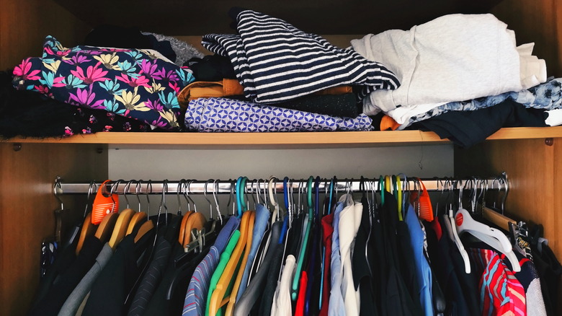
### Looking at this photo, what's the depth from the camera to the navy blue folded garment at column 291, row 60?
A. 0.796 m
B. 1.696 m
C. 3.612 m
A

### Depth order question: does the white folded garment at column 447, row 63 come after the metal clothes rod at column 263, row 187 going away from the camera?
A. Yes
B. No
B

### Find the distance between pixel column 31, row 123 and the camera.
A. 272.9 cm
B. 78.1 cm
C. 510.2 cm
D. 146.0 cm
B

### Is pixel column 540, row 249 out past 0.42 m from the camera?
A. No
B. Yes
B

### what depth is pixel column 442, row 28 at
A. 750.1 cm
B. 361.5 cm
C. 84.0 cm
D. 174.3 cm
C

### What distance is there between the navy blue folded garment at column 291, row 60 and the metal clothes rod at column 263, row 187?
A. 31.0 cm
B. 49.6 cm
A

